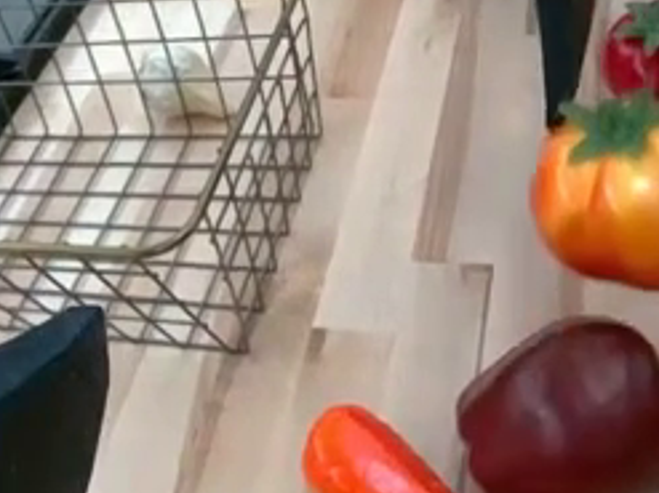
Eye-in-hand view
Q: Between the spot at [641, 83] and the spot at [609, 219], which is nearer the lens? Tell me briefly.
A: The spot at [609, 219], it seems.
Q: Taking 1000mm as the threshold, is the spot at [646, 54] beyond it from the camera?
A: No.
Q: Please tell me the depth of the spot at [313, 390] as seen from the camera. In mm, please. Tell me briefly.
A: It's roughly 421mm from the lens.
Q: the depth at the spot at [238, 174] in mm? Tell me briefly.
A: Roughly 497mm from the viewpoint.
Q: Which is nearest the camera out of the spot at [225, 310] and the spot at [124, 121]? Tell me briefly.
A: The spot at [225, 310], by the look of it.
Q: Straight-line distance, the spot at [313, 390] to the spot at [609, 219] in mm? Tell me briefly.
A: Just about 178mm.
Q: Can you measure the spot at [238, 174] to the spot at [646, 54] in mm? Tell me briefly.
A: Estimated: 230mm.
